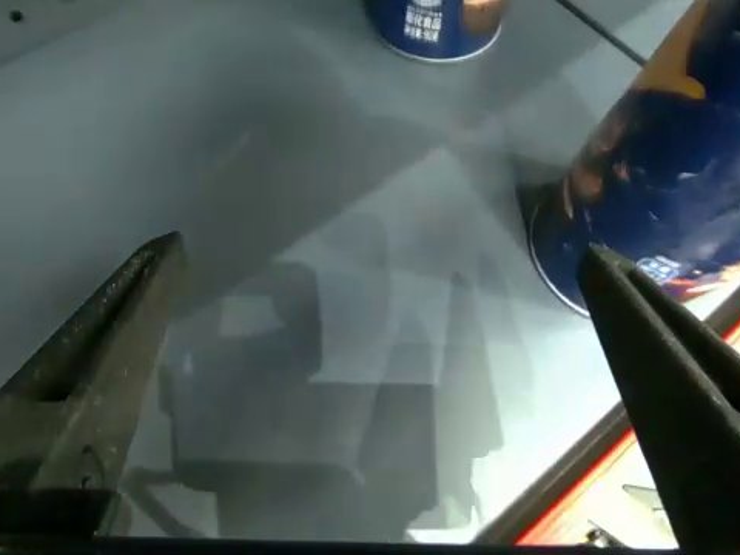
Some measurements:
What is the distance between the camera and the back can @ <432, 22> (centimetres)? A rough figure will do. around 23 centimetres
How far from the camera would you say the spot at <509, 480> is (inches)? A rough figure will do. around 7 inches
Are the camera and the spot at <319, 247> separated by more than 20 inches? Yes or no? no
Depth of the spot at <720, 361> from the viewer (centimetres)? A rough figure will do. around 9 centimetres
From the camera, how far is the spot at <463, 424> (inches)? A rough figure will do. around 7 inches
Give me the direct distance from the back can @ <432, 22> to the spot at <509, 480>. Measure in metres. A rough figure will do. around 0.19 metres
